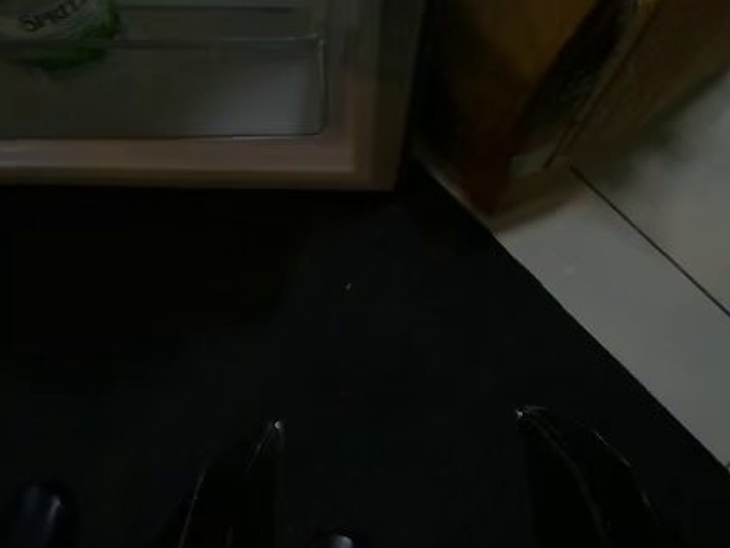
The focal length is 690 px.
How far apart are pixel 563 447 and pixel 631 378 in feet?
2.135

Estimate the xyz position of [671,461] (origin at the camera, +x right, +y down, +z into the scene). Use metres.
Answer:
(0.302, 0.185, 0.667)

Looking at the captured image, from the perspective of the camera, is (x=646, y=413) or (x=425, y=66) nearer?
(x=425, y=66)

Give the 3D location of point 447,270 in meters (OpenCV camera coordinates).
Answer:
(0.084, -0.003, 0.705)

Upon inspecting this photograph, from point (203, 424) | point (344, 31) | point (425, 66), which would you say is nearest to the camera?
point (344, 31)

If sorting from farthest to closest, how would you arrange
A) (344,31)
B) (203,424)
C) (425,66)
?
(203,424) > (425,66) > (344,31)

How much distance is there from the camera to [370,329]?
68.4 centimetres

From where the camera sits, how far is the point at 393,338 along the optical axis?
0.684 m

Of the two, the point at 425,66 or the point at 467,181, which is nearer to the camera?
the point at 425,66

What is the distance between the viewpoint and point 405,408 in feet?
2.184

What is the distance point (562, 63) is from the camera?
1.504ft

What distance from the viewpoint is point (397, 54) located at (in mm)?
470

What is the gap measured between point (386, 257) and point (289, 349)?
0.139 metres

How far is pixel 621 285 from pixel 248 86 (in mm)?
493

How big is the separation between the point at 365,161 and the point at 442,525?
1.155 ft

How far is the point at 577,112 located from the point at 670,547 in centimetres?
48.2

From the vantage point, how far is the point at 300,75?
1.190 feet

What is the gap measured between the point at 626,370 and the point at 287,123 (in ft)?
1.548

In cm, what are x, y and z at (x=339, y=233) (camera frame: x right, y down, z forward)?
(-2.8, -4.2, 70.8)

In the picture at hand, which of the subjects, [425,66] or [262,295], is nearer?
[425,66]

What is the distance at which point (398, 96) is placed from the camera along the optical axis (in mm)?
526

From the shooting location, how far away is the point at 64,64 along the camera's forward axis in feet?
1.051

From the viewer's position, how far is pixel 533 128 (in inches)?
21.15
